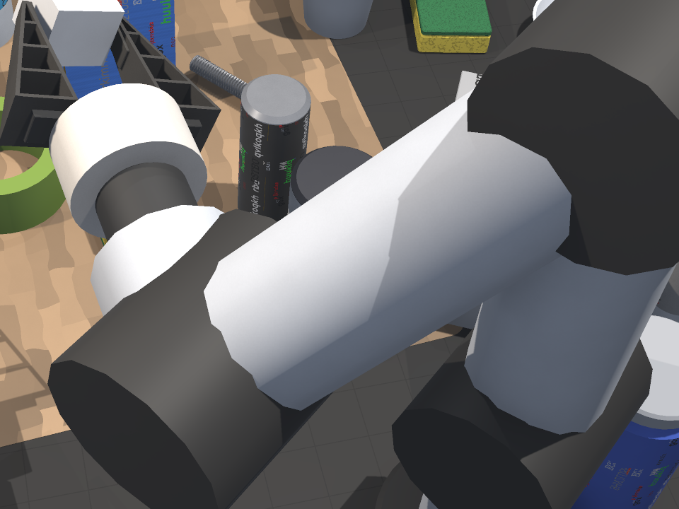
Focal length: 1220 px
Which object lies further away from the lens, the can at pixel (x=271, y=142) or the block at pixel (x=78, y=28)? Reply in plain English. Of the pair the can at pixel (x=271, y=142) and the block at pixel (x=78, y=28), the one farther out is the can.
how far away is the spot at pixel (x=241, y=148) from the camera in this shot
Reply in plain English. The spot at pixel (x=241, y=148) lies at roughly 37.4 inches from the camera.
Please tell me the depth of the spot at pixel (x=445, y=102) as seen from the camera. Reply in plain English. The spot at pixel (x=445, y=102) appears at a camera distance of 44.1 inches.
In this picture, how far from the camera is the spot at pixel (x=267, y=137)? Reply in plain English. From where the picture was taken, the spot at pixel (x=267, y=137) is about 36.1 inches away.
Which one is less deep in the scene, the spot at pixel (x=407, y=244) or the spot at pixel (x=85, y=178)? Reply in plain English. Of the spot at pixel (x=407, y=244) and the spot at pixel (x=85, y=178), the lower depth value goes to the spot at pixel (x=407, y=244).
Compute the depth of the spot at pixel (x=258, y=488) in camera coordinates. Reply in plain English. The picture puts the spot at pixel (x=258, y=488) at a depth of 34.1 inches.
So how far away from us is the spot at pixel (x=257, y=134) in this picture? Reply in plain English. The spot at pixel (x=257, y=134) sits 36.2 inches from the camera.
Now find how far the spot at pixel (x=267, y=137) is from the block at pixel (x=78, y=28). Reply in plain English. Taking depth into account, the block at pixel (x=78, y=28) and the spot at pixel (x=267, y=137) are 8.8 inches apart.
